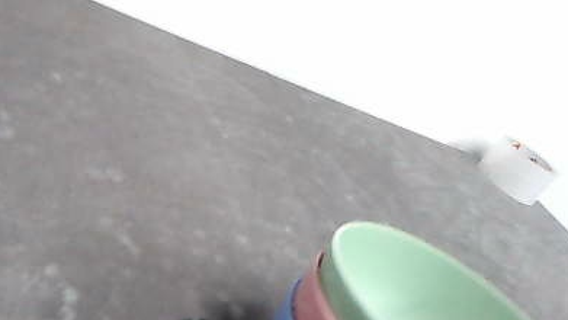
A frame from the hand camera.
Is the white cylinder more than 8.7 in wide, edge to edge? no
